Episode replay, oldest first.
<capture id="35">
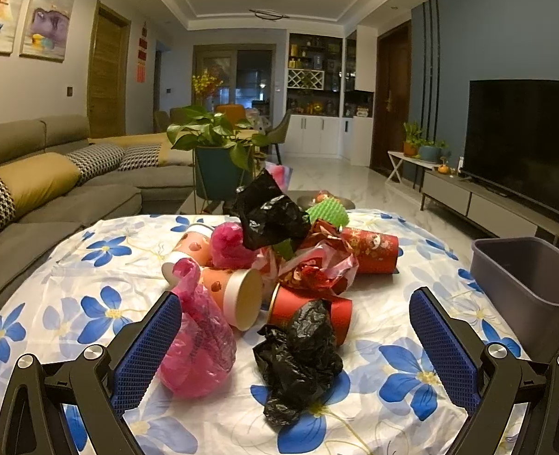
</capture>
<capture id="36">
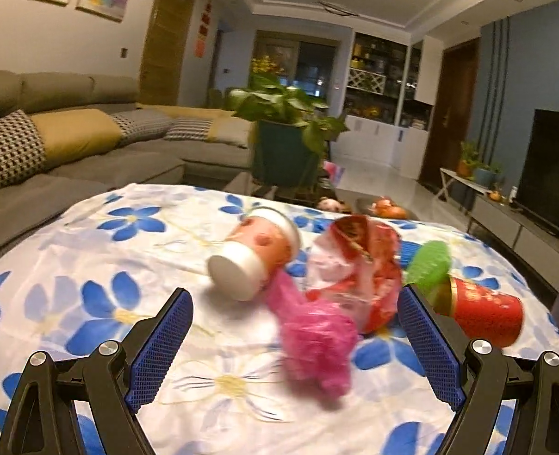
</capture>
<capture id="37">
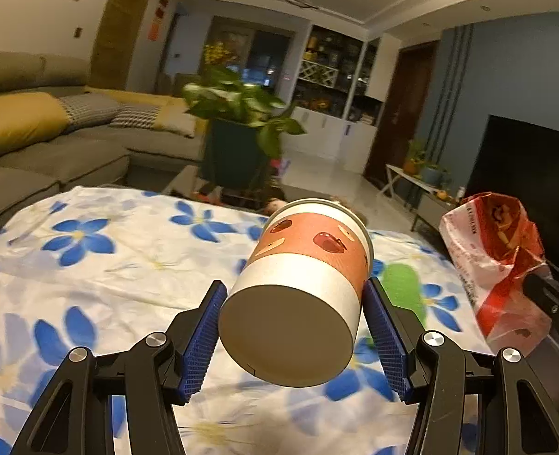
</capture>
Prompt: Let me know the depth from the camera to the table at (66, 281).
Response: 8.2 inches

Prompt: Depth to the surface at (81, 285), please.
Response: 8.4 inches

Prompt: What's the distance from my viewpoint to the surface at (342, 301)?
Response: 3.3 inches

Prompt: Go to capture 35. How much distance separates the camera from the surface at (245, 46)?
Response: 170.5 inches

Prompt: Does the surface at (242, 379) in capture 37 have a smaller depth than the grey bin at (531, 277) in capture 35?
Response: yes

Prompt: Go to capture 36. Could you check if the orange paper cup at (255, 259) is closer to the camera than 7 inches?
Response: no

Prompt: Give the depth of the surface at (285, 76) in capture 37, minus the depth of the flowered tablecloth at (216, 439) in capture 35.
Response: 169.0 inches

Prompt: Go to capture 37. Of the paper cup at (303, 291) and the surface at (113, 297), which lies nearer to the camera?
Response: the paper cup at (303, 291)

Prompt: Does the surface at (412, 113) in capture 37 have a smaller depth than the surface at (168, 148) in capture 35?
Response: no

